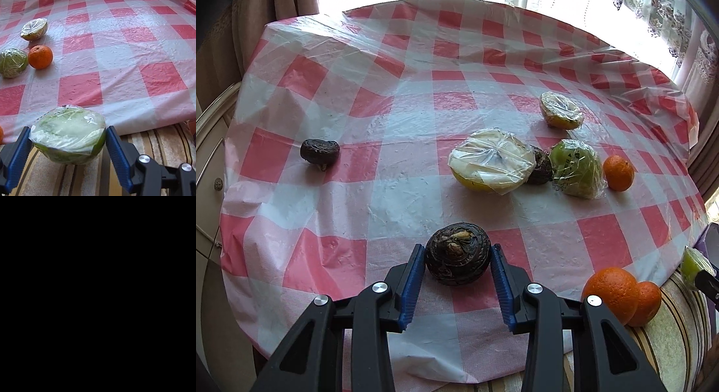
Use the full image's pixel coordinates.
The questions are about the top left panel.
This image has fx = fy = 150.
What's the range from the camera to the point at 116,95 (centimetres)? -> The camera sees the point at 116,95 at a depth of 18.4 cm.
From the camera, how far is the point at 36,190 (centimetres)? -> The distance between the lens and the point at 36,190 is 10.6 cm.
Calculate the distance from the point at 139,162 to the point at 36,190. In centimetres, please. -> Straight-line distance, the point at 139,162 to the point at 36,190: 9.0 cm.
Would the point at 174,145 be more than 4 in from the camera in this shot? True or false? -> True.
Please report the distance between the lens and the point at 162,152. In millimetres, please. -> Seen from the camera, the point at 162,152 lies at a depth of 140 mm.
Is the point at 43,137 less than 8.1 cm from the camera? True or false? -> False.
